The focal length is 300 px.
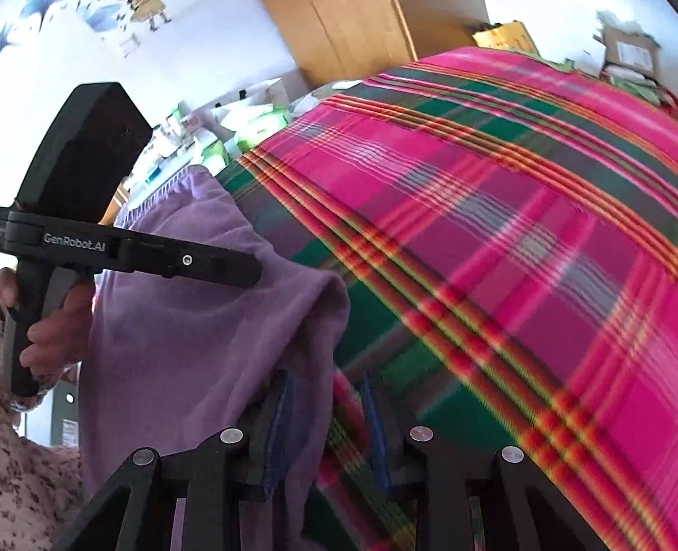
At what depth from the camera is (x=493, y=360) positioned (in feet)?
0.367

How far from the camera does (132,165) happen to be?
0.177m

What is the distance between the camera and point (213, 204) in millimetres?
250

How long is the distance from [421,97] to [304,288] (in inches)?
10.29

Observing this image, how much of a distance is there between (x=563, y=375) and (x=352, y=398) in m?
0.094

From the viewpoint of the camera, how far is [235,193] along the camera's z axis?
0.911 ft

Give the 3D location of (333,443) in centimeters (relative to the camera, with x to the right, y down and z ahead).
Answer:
(-0.2, 7.2, 11.5)

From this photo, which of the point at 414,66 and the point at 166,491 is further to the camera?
the point at 414,66

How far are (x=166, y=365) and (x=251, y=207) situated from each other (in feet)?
0.488

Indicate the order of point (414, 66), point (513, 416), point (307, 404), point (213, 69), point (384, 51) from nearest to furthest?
point (513, 416) < point (307, 404) < point (414, 66) < point (384, 51) < point (213, 69)

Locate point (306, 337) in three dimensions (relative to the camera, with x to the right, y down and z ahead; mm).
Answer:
(-15, 29, 137)

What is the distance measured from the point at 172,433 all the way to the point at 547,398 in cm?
18.5

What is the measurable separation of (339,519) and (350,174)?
0.724 ft

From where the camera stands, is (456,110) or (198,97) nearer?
(456,110)

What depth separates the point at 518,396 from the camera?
0.323 ft

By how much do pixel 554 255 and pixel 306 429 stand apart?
14.7 cm

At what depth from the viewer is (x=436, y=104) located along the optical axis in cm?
25.4

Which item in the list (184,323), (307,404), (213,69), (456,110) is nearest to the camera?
(307,404)

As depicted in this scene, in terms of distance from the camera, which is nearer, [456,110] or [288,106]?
[456,110]

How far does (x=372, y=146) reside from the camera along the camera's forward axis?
0.786 ft

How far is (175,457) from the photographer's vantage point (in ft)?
0.214

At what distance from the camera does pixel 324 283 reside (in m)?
0.139

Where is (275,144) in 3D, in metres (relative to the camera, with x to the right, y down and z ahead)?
(-0.072, -0.152, 0.318)
